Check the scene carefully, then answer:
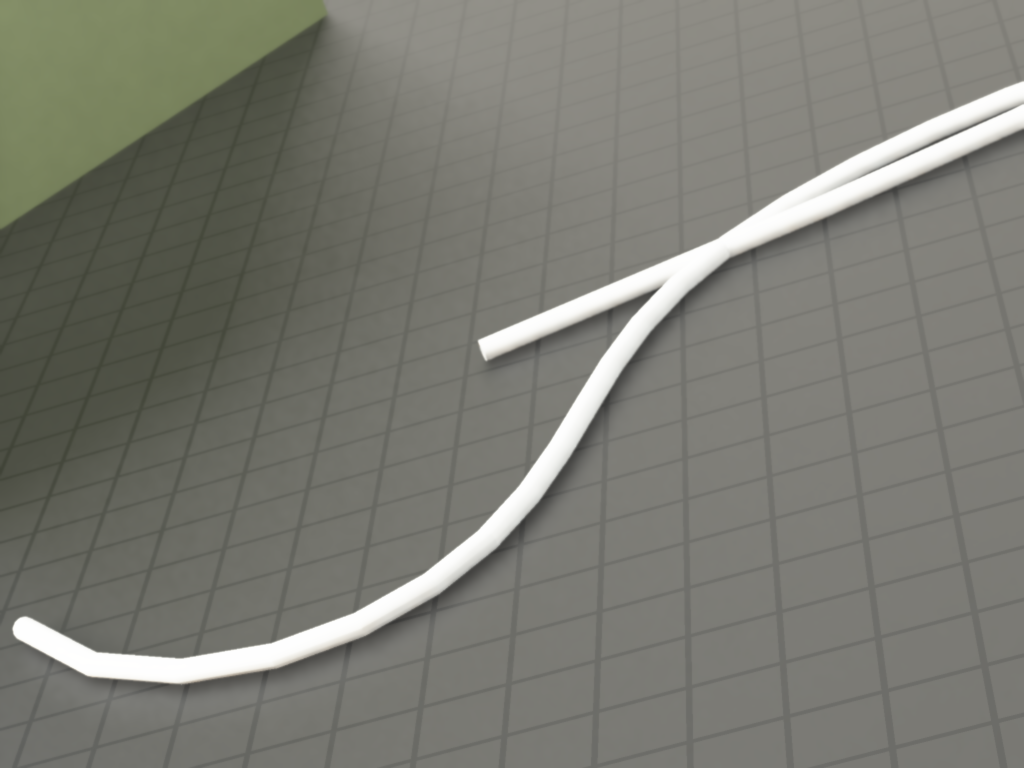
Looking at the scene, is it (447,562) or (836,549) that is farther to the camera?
(447,562)

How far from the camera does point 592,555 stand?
429 millimetres

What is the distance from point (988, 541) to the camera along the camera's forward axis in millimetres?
395

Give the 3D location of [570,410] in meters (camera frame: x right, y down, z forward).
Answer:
(0.009, 0.004, 0.466)

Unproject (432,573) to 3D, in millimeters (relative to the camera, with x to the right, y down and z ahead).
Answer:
(-12, 28, 432)

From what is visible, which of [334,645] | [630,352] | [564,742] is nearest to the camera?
[564,742]

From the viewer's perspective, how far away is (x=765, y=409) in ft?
1.481

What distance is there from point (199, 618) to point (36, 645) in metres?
0.027

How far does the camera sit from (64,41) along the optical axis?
0.663 metres

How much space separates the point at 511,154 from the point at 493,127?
0.019m

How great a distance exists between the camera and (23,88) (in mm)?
656

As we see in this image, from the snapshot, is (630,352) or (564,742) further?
(630,352)

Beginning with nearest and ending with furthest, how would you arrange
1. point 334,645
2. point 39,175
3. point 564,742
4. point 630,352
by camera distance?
point 564,742
point 334,645
point 630,352
point 39,175

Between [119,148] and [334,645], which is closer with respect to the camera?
[334,645]

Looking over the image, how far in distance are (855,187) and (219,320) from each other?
130 millimetres

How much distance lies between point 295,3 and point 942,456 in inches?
12.96

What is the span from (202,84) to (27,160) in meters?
0.053

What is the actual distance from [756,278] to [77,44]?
0.229m

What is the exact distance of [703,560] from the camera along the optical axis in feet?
1.366

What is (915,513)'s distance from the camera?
1.339 ft

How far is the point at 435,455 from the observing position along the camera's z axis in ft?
1.563

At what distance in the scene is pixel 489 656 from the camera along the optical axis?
1.353ft

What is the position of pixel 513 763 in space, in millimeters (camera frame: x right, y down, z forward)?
(0, 50, 386)
